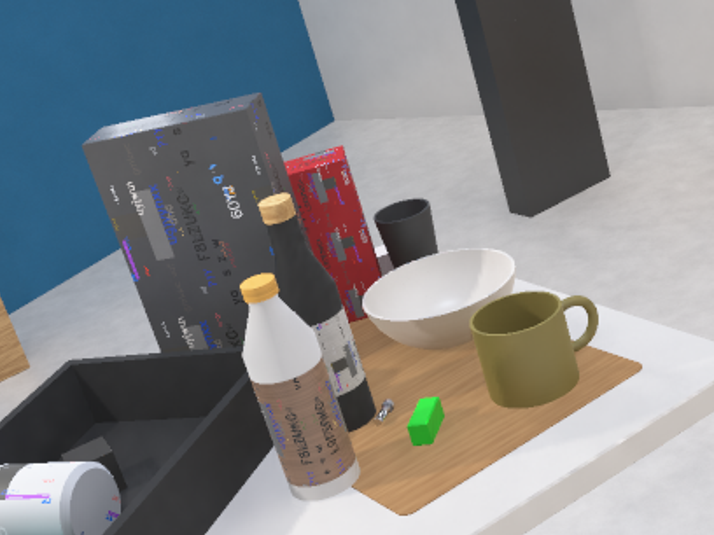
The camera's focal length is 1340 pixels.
- Is it the bottle @ x=317, y=308 or the surface at x=361, y=322 that's farther from the camera?
- the surface at x=361, y=322
- What is the depth value of the box @ x=193, y=214? A rough figure will do. Say it as you would aloud.
- one hundred thirty-six centimetres
- How far off is the block @ x=426, y=422 from whoever took this picture? A rough figure will do. Say it as you would aloud.
- one hundred twenty centimetres
- What's the depth to the surface at x=41, y=497? A rough figure will do. Say it as you would aloud.
- one hundred sixteen centimetres
- Find the depth of the surface at x=364, y=247. A rough figure will do. Say it as you would aloud.
- one hundred forty-seven centimetres
- Give an estimate of the distance between the surface at x=364, y=247 and the bottle @ x=317, y=308. A rough figure will do. Say it as you would aloud.
- twenty-six centimetres
- camera to the surface at x=417, y=486 distance pls
A rough figure will do. Say it as you would aloud.
- one hundred fourteen centimetres
- What distance separates the surface at x=310, y=422 from the camera? A rough figure will do. Say it as you would aloud.
- one hundred fourteen centimetres
